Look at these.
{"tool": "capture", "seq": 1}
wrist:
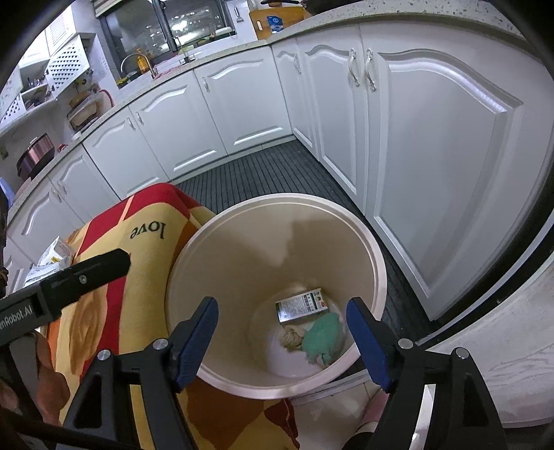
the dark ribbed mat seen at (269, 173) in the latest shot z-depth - 1169 mm
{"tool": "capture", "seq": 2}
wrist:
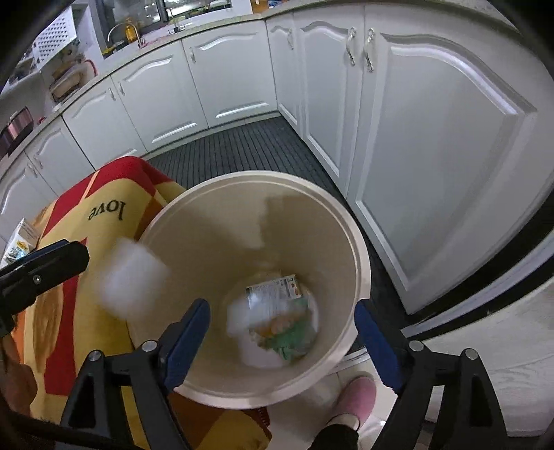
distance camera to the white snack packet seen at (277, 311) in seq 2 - 391 mm
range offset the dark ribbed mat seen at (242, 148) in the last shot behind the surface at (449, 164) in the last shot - 837 mm
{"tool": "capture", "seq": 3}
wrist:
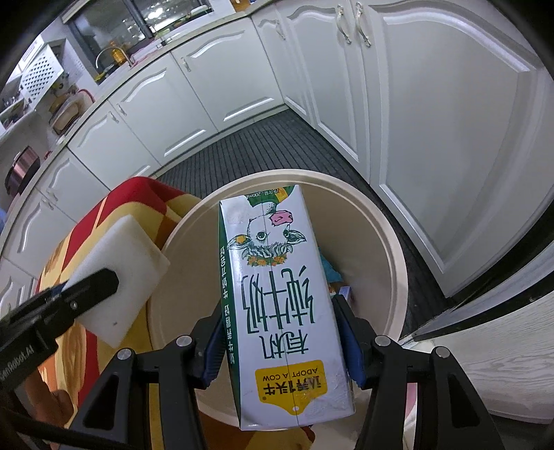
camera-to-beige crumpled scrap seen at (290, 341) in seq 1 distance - 402 mm
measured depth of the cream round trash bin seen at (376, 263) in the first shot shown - 209 mm
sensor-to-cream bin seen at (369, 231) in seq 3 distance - 192 mm
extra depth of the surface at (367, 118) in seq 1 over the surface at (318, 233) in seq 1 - 142 mm
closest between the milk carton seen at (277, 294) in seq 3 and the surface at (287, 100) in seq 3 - the milk carton seen at (277, 294) in seq 3
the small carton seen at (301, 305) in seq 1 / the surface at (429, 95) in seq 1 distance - 486 mm
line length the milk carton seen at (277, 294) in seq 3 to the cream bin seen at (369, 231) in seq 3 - 140 mm
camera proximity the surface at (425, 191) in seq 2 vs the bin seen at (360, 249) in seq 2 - the bin seen at (360, 249) in seq 2
